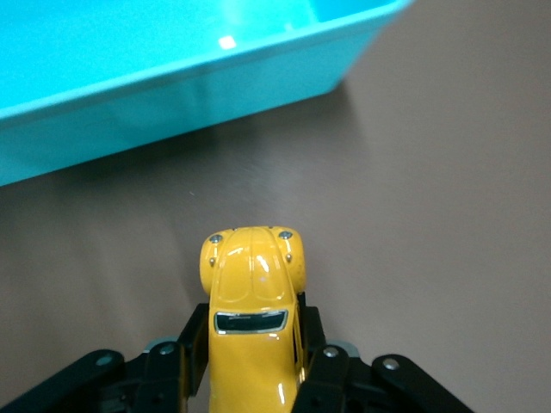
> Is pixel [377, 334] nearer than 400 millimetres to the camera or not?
yes
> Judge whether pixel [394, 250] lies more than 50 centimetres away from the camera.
no
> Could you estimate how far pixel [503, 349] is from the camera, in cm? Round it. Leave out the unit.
23
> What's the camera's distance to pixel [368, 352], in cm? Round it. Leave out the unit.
22
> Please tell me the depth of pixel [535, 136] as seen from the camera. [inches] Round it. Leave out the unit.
9
